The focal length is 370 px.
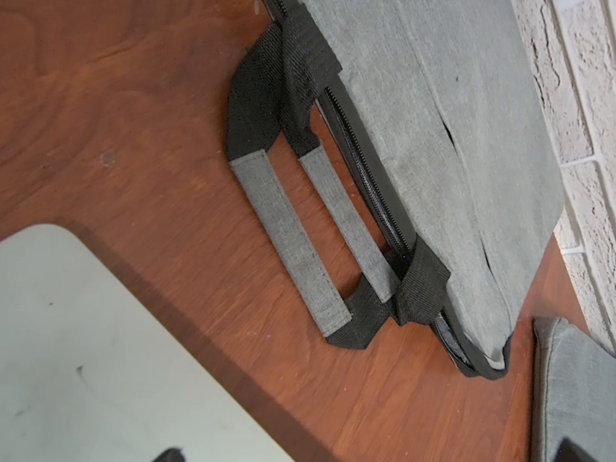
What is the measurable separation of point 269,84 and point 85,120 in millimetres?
86

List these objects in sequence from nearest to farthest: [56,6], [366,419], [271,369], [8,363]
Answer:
[8,363] < [56,6] < [271,369] < [366,419]

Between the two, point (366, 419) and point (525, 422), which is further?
point (525, 422)

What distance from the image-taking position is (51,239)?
0.512 ft

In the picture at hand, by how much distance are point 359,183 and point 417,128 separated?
0.057 metres

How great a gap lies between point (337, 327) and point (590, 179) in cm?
43.8

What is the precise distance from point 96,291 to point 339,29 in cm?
17.3

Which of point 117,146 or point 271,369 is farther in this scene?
point 271,369

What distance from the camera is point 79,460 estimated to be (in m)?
0.152

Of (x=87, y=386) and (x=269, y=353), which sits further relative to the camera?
(x=269, y=353)

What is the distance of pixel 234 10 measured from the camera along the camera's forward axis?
8.14 inches

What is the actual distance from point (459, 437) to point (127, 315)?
0.255 metres

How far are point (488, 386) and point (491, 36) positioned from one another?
31.8 centimetres

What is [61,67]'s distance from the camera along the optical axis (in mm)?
166

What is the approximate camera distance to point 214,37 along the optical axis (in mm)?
201

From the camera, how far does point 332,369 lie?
218 millimetres

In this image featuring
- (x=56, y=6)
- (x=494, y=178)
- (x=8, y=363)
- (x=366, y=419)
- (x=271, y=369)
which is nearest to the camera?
(x=8, y=363)

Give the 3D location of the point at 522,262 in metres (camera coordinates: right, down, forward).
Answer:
(0.214, 0.030, 0.337)

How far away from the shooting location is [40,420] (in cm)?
14.8

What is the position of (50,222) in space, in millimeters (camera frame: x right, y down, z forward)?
(-92, -3, 157)

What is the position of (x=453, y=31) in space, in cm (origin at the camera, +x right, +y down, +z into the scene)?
(12.3, -15.6, 29.7)

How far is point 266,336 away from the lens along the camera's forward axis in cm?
19.9

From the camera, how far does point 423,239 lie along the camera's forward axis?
249 millimetres
